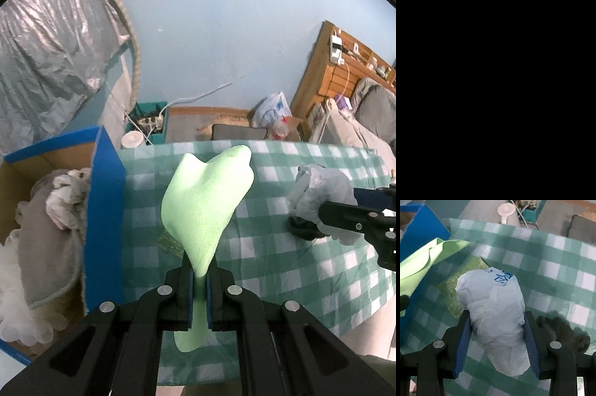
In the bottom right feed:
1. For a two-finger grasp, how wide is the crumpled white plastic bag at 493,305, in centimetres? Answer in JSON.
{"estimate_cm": 3.9}
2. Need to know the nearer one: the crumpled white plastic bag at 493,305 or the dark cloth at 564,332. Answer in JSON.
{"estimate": "crumpled white plastic bag"}
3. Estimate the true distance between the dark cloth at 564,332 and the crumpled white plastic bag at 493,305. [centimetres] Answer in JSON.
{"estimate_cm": 14.0}
